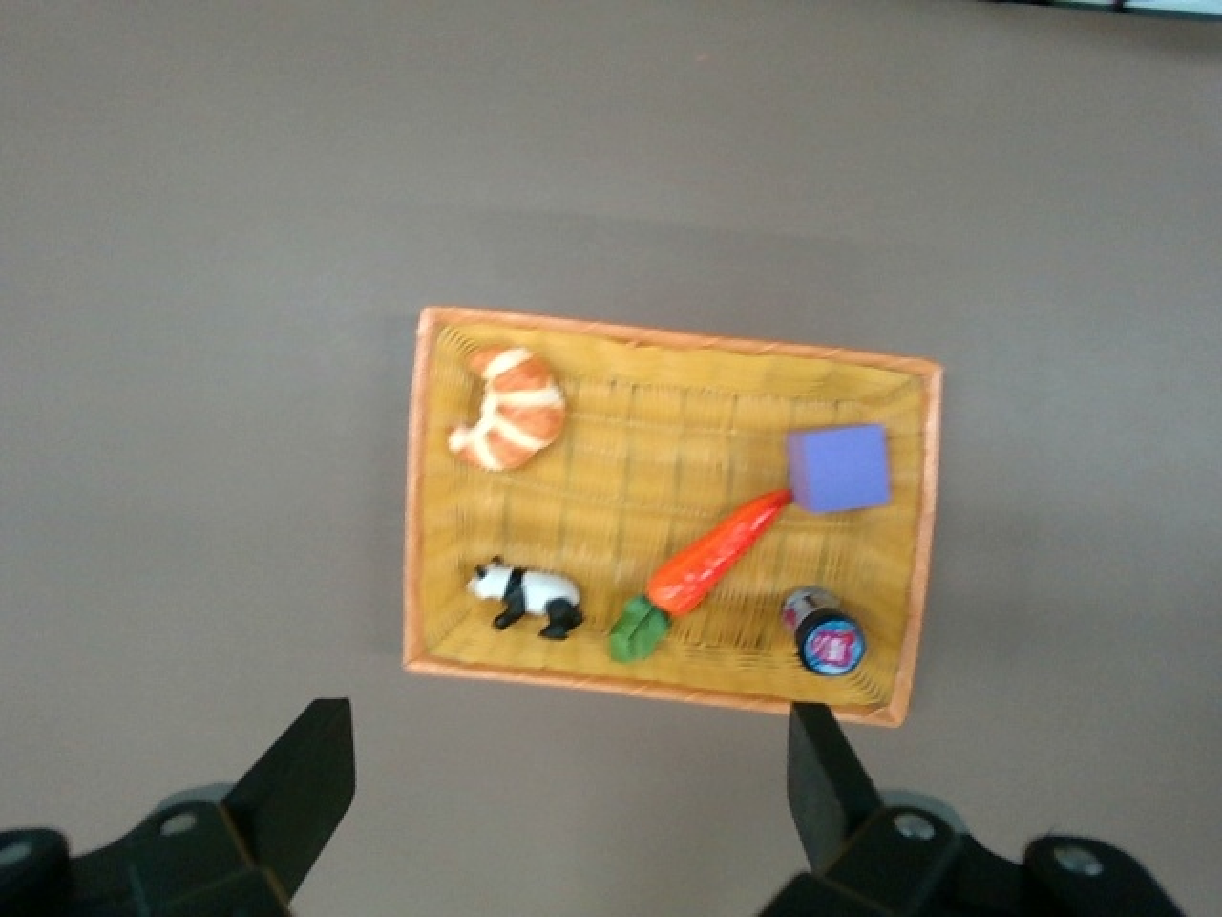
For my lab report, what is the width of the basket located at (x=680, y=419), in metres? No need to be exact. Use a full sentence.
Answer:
The span of the basket located at (x=680, y=419) from edge to edge is 0.28 metres.
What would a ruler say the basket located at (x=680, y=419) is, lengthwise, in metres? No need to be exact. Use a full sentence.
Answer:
In the real world, the longest dimension of the basket located at (x=680, y=419) is about 0.40 metres.
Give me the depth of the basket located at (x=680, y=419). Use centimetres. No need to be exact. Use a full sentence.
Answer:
Measured from the camera, the basket located at (x=680, y=419) is 62 centimetres away.
